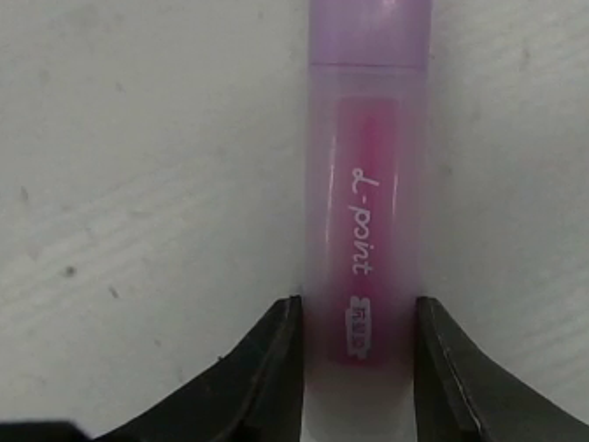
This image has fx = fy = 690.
Q1. Let me know the depth of the point at [323, 372]. [cm]
A1. 14.6 centimetres

Q2. I'd like the distance from the camera to the pink pen near [360, 220]. [cm]
A2. 13.7 centimetres

Q3. Give an estimate of the distance between the point at [323, 372] and the pink pen near [360, 220]. [cm]
A3. 3.4 centimetres

Q4. Measure how far the point at [190, 4] and the point at [318, 283] are from each other. [cm]
A4. 6.5 centimetres

